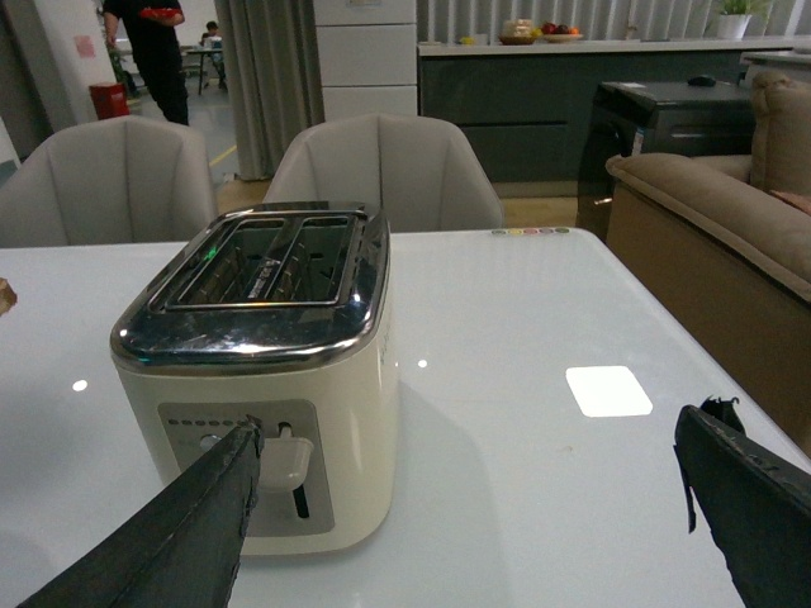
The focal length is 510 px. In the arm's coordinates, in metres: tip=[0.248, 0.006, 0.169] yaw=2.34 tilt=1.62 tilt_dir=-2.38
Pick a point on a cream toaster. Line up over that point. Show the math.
Cream toaster: at (266, 381)
Spot straight below the gripper: below the picture
Error right in the picture ≈ -0.081 m
Error up in the picture ≈ 0.130 m
Picture right, in the arm's axes = (cos(yaw), sin(yaw)) = (cos(2.34), sin(2.34)) = (-0.696, 0.718)
Picture up, in the arm's axes = (-sin(yaw), cos(yaw)) = (-0.718, -0.696)
Move = error right × picture right + error up × picture up = -0.081 × (-0.696, 0.718) + 0.130 × (-0.718, -0.696) = (-0.037, -0.149) m
Target = tip + move = (0.248, 0.006) + (-0.037, -0.149) = (0.211, -0.143) m
Distance to move = √((-0.037)² + (-0.149)²) = 0.154 m
Lined up before the move (within 0.02 m)? 0.154 ≥ 0.02, so no
